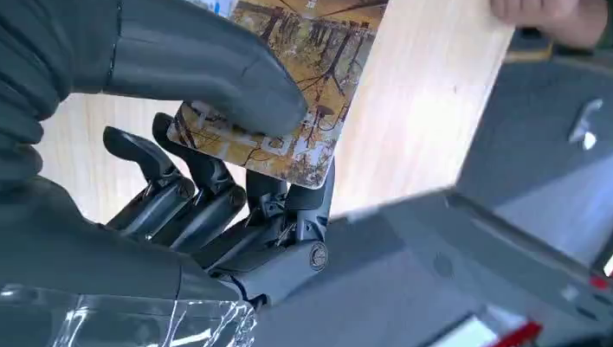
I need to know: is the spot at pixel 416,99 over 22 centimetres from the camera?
Yes
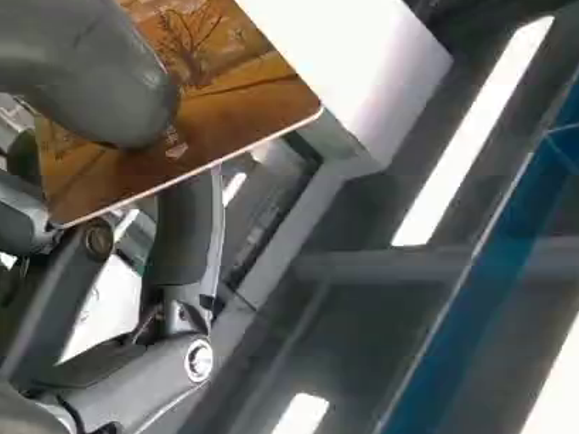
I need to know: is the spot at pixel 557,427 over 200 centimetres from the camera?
No
